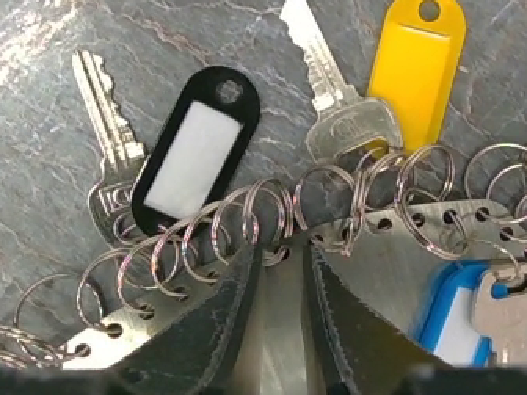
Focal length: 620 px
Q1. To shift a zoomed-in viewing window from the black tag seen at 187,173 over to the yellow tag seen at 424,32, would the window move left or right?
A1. Right

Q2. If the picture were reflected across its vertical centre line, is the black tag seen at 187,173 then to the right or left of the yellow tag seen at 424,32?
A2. Right

